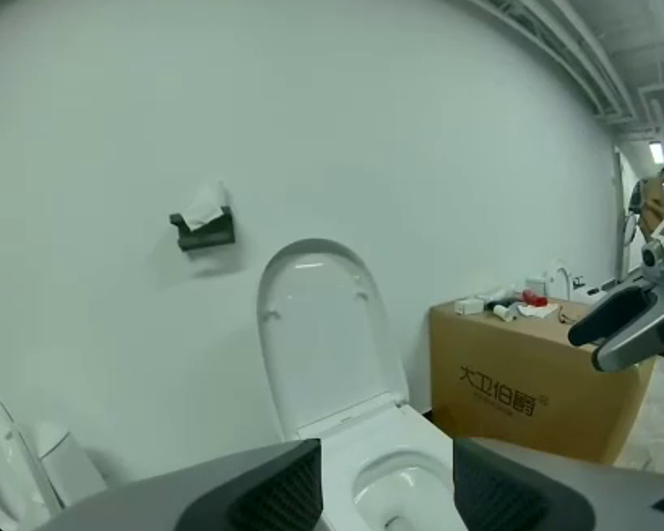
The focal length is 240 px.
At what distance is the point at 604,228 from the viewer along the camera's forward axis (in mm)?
1850

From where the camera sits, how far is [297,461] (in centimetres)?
6.9

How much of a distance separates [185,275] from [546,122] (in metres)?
2.398

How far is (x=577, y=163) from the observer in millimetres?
1550

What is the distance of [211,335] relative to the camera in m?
0.794

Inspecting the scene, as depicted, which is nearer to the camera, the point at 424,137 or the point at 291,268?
the point at 291,268

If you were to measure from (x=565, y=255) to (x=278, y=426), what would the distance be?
2.298m

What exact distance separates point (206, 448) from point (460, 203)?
4.999 feet

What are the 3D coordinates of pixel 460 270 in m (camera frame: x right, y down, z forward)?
(0.617, 0.005, 1.093)

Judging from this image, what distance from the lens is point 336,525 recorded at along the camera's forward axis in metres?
0.311

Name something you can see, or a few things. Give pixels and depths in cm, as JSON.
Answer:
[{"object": "raised toilet seat", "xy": [322, 333], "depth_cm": 67.1}]

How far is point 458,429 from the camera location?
0.854 meters

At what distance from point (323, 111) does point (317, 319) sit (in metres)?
0.755

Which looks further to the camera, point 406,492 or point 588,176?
point 588,176

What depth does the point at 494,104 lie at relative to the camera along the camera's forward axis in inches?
46.07

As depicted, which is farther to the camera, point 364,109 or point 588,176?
point 588,176

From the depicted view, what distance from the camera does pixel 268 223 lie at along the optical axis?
2.797ft

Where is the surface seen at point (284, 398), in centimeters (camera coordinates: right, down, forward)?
(-13.9, 34.5, 59.8)
